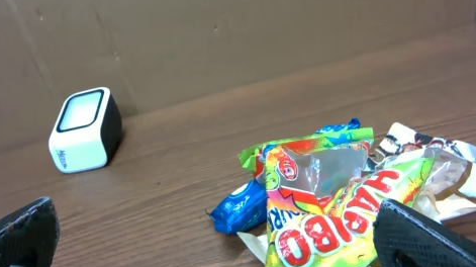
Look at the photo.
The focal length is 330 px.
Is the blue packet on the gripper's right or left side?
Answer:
Right for the blue packet.
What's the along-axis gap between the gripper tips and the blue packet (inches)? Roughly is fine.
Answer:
That'd be 6 inches.
